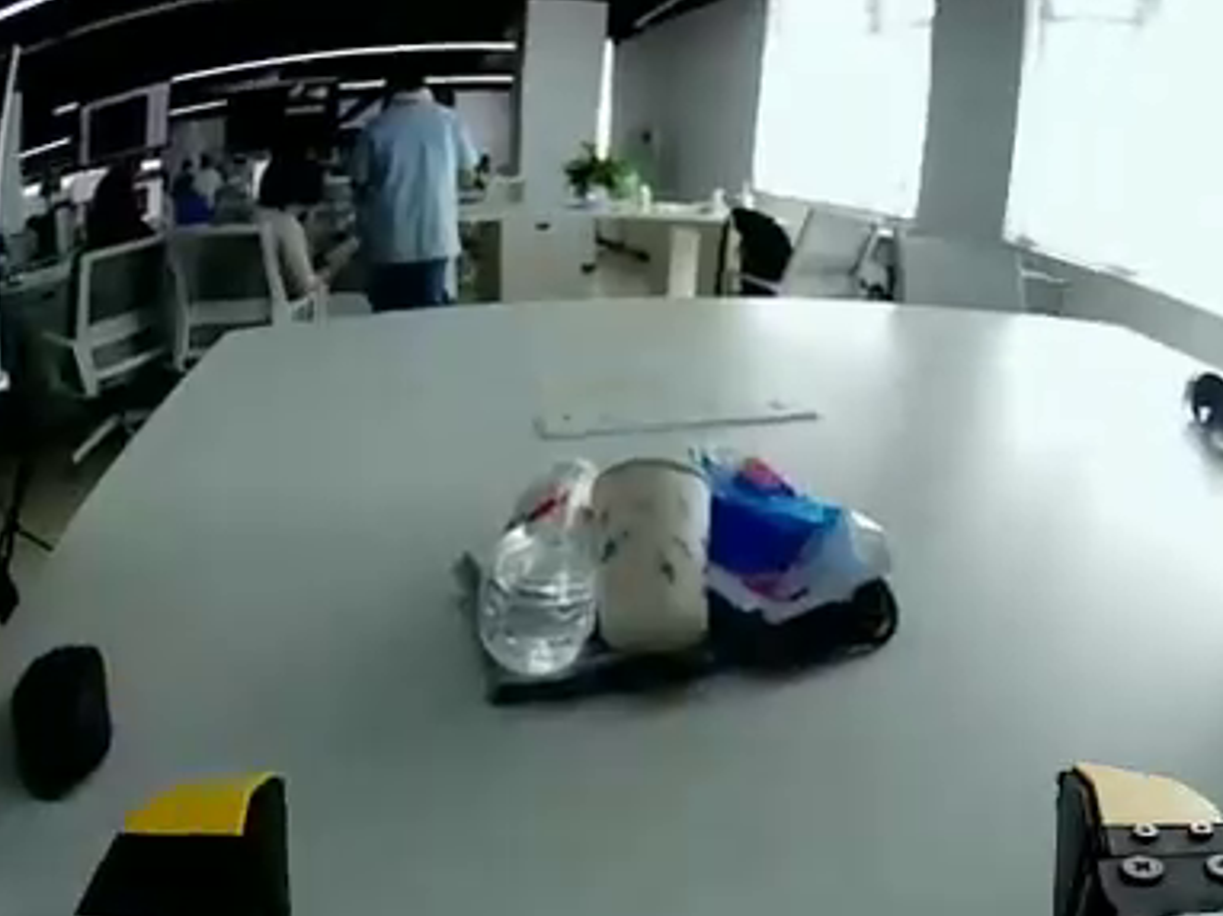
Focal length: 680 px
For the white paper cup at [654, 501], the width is 5.2 centimeters.
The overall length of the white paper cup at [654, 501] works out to 9.6 centimeters.
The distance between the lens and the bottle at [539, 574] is 34.2 centimeters.
